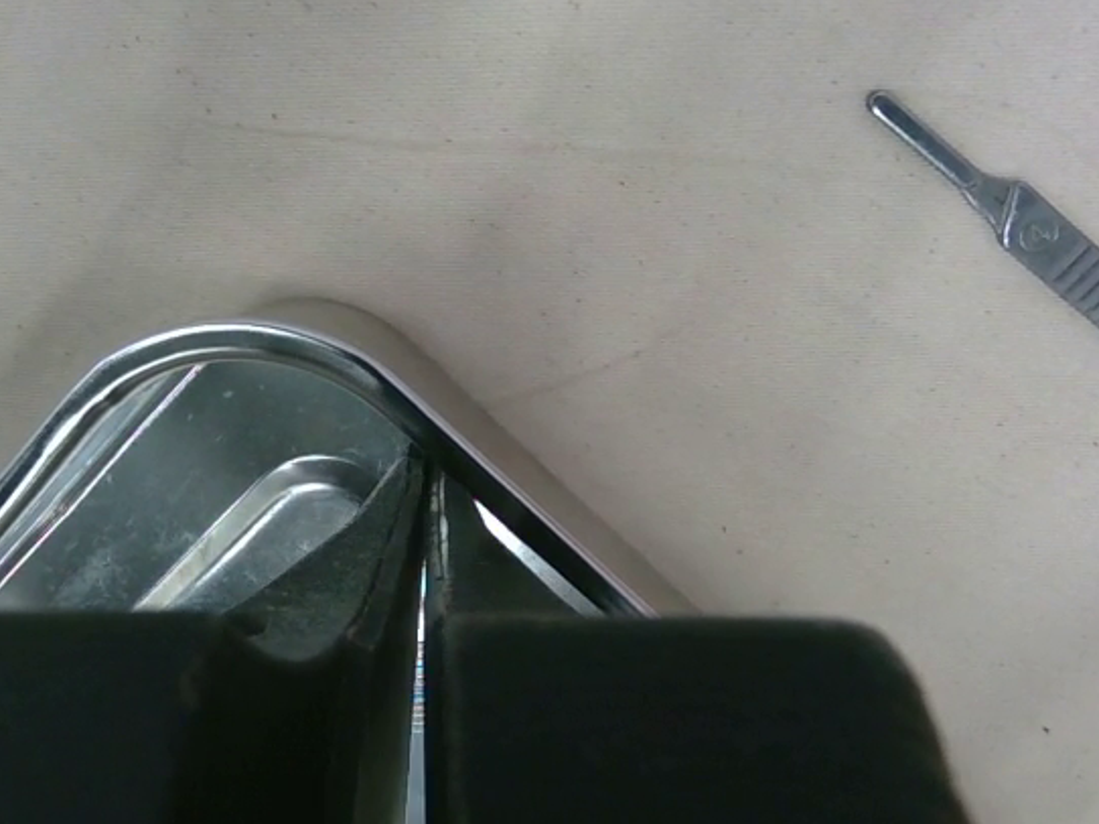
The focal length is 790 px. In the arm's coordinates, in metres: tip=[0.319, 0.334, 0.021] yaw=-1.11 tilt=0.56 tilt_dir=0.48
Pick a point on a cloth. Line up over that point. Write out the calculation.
Cloth: at (562, 136)
Spot straight below the gripper: (427, 481)
Offset right in the image ≈ 0.023 m
Offset up in the image ≈ 0.064 m
Image right, in the arm's axes = (cos(yaw), sin(yaw)) = (cos(-1.11), sin(-1.11)) = (0.445, -0.896)
Image up, in the arm's axes = (-sin(yaw), cos(yaw)) = (0.896, 0.445)
Move = offset right * image right + offset up * image up = 0.023 * (0.445, -0.896) + 0.064 * (0.896, 0.445) = (0.068, 0.008) m
Target = tip + move = (0.319, 0.334) + (0.068, 0.008) = (0.387, 0.342) m
Distance to move = sqrt(0.068^2 + 0.008^2) = 0.068 m
Already lined up (within 0.02 m)? 0.068 >= 0.02, so no
